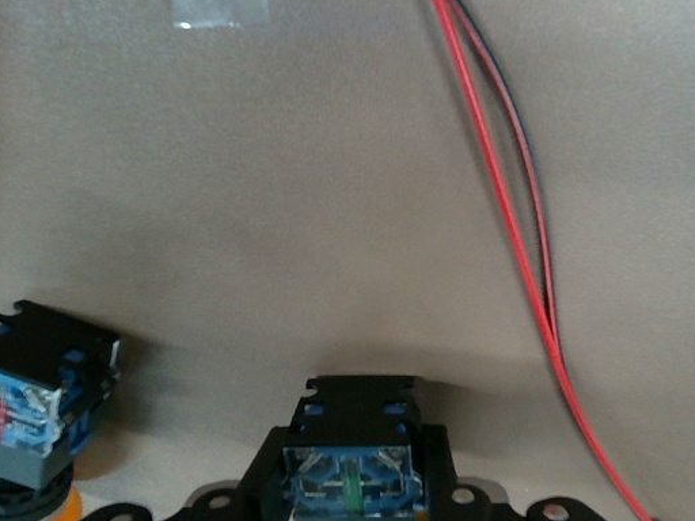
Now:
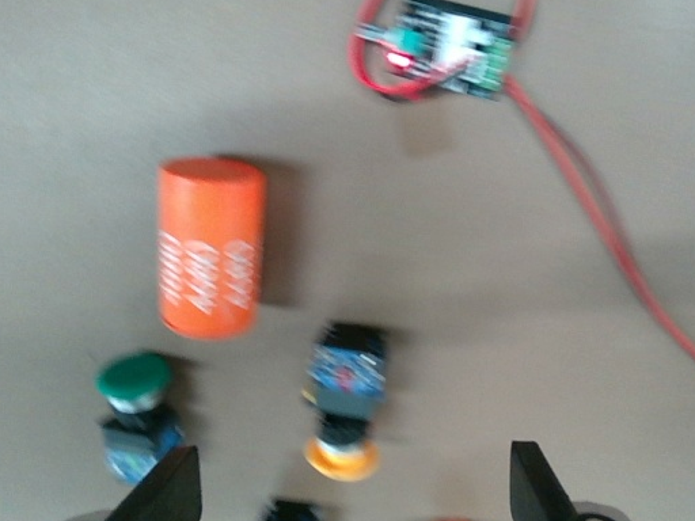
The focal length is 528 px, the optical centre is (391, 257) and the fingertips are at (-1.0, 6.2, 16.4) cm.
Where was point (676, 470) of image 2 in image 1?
out of view
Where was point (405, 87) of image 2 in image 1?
out of view
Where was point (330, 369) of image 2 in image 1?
out of view
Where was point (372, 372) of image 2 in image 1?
[44, 413]
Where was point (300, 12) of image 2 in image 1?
out of view
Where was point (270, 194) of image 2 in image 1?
out of view
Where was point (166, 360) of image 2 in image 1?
out of view
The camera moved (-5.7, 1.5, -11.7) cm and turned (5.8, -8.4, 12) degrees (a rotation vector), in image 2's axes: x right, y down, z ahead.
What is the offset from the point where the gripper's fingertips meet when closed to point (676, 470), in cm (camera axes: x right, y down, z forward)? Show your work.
Same point in image 1: out of view, so can't triangulate
Depth by eye ≈ 28.7 cm
Right of the camera ≈ 15.7 cm
Down from the camera ≈ 11.7 cm
Offset = (right, down, depth) - fingertips = (15.7, 11.7, 28.7) - (-1.0, 6.2, 16.4) = (16.7, 5.5, 12.3) cm
Between the fingers? no
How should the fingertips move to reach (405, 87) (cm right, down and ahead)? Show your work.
Same point in image 1: out of view, so can't triangulate
Depth by eye ≈ 22.8 cm
Right of the camera = (x - centre x) × depth / focal length = (405 - 391) × 22.8 / 528 = 0.6 cm
Down from the camera = (y - centre y) × depth / focal length = (87 - 257) × 22.8 / 528 = -7.3 cm
Offset = (right, down, depth) - fingertips = (0.6, -7.3, 22.8) - (-1.0, 6.2, 16.4) = (1.6, -13.5, 6.4) cm
Between the fingers? no
